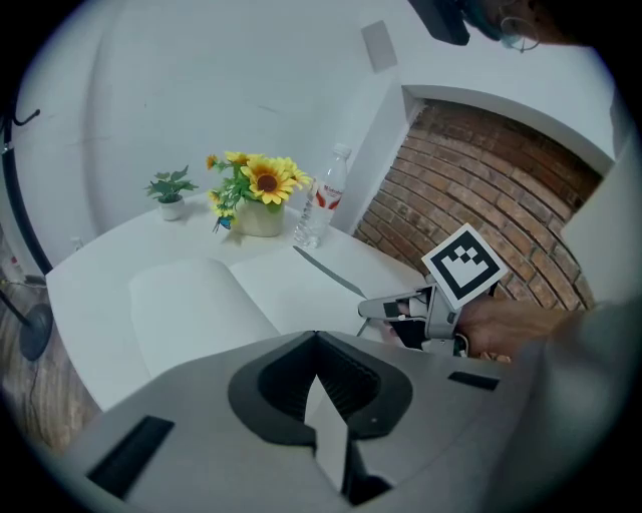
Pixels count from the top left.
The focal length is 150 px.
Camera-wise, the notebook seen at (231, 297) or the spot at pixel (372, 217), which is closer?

the notebook seen at (231, 297)

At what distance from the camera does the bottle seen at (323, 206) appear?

roughly 11.2 inches

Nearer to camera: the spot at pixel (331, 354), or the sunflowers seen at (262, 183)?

the spot at pixel (331, 354)

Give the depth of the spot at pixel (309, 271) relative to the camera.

roughly 11.4 inches

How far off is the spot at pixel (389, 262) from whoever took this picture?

roughly 19.1 inches

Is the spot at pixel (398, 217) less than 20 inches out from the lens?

no

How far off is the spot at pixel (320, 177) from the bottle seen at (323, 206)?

roughly 2.2 inches

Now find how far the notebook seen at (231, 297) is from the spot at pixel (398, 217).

roughly 26.9 inches

